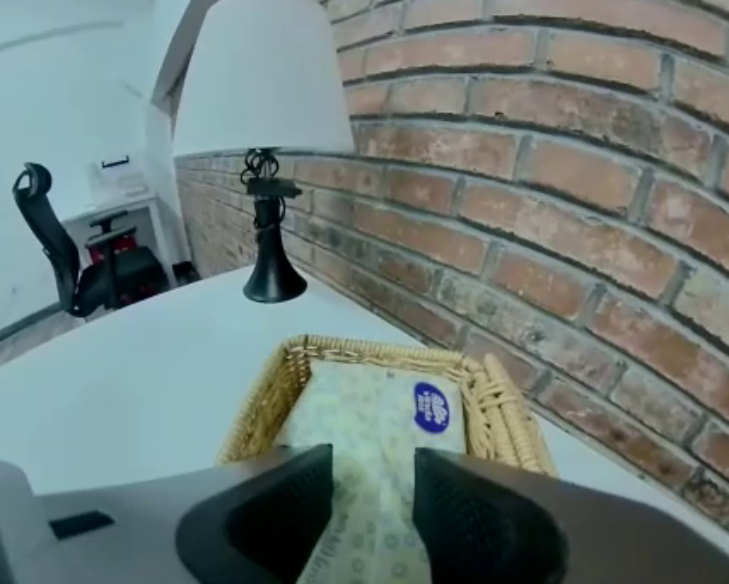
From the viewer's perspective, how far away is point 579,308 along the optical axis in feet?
0.722

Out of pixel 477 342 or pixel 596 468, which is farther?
pixel 477 342

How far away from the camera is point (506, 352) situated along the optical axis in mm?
296

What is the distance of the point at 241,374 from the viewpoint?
0.240m

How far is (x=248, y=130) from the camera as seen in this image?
19.8 centimetres

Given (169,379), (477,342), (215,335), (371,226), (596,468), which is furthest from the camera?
(371,226)

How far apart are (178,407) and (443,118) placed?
415 mm

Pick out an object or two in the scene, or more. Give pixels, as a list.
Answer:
- pale patterned tissue pack [373, 439]

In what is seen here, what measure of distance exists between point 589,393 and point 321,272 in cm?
51.0

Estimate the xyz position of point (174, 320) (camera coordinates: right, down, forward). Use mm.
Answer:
(-259, 32, 310)

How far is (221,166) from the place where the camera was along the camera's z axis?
0.871 metres

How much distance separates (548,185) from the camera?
216 mm

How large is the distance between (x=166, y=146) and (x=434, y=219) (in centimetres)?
232.4

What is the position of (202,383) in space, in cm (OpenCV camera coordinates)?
(-16.3, 8.7, 22.5)

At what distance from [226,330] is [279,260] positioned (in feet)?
0.404

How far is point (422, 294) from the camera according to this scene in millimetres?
375

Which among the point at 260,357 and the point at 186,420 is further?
the point at 260,357

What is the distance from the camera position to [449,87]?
10.09 inches
